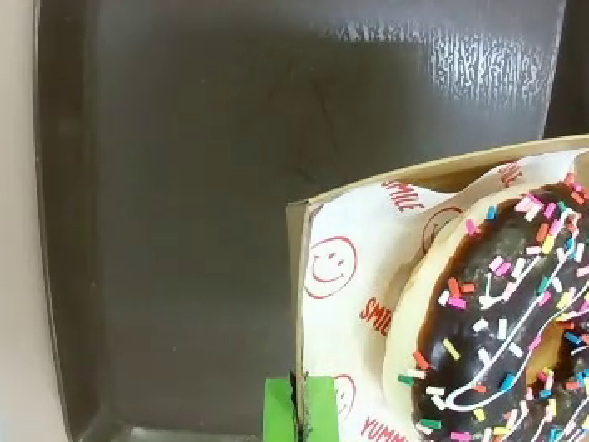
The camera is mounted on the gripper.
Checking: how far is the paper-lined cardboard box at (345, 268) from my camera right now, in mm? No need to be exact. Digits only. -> 150
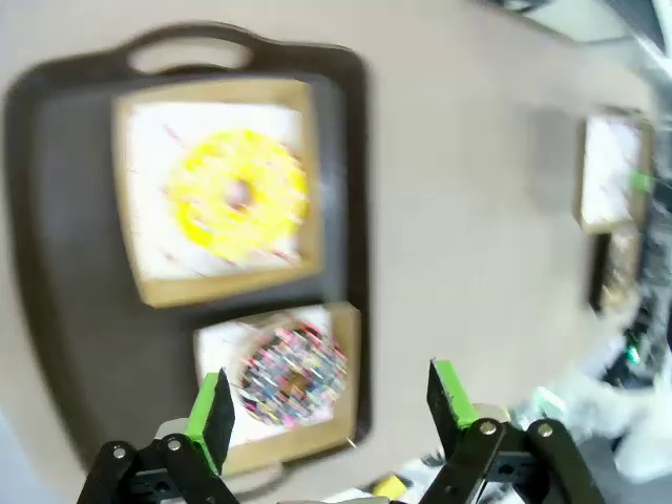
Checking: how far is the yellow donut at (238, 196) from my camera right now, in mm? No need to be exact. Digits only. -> 252
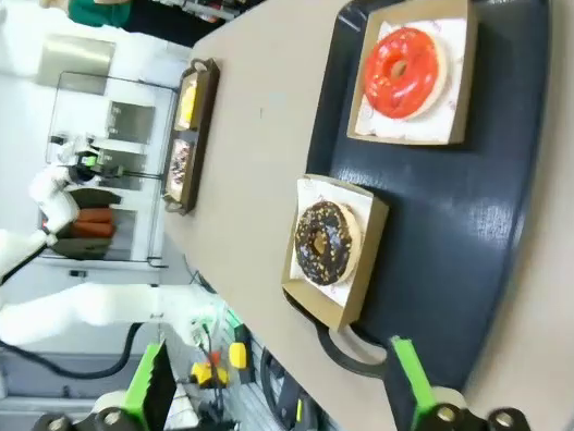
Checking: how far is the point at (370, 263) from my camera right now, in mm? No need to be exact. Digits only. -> 387
